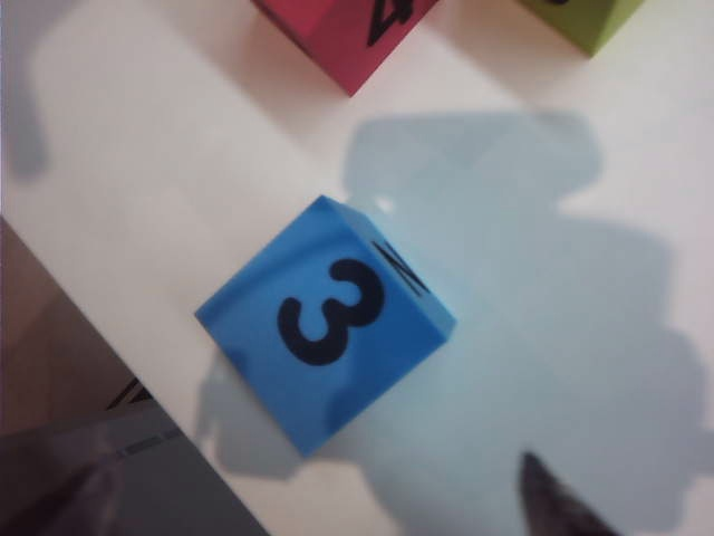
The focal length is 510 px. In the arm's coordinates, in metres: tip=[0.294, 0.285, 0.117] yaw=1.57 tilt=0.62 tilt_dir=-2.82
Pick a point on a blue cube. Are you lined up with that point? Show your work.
Blue cube: pixel (324, 324)
Spot straight below the gripper: (361, 416)
Offset right in the image ≈ -0.010 m
Offset up in the image ≈ 0.023 m
Image right, in the arm's axes = (cos(yaw), sin(yaw)) = (cos(1.57), sin(1.57)) = (0.001, 1.000)
Image up, in the arm's axes = (-sin(yaw), cos(yaw)) = (-1.000, 0.001)
Move = offset right × image right + offset up × image up = -0.010 × (0.001, 1.000) + 0.023 × (-1.000, 0.001) = (-0.023, -0.010) m
New position = tip + move = (0.294, 0.285) + (-0.023, -0.010) = (0.271, 0.275) m
Length of the move = √((-0.023)² + (-0.010)²) = 0.025 m
Lined up (within 0.02 m)? 0.025 ≥ 0.02, so no
